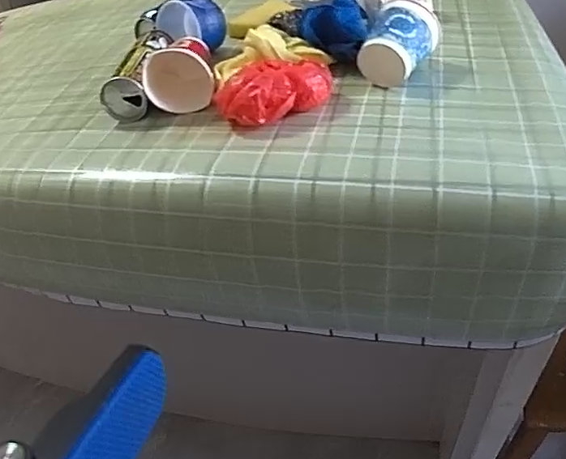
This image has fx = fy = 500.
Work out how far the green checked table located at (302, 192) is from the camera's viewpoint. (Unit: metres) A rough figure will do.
~0.32 metres.
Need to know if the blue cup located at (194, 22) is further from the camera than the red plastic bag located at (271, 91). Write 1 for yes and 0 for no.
1
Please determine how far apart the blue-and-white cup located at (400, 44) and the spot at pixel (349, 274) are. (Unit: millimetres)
~192 millimetres.
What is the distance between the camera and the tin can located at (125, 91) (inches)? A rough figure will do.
~16 inches.
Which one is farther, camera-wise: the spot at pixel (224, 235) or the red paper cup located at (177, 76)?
The red paper cup located at (177, 76).
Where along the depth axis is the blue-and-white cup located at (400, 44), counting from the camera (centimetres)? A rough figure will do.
~37 centimetres.
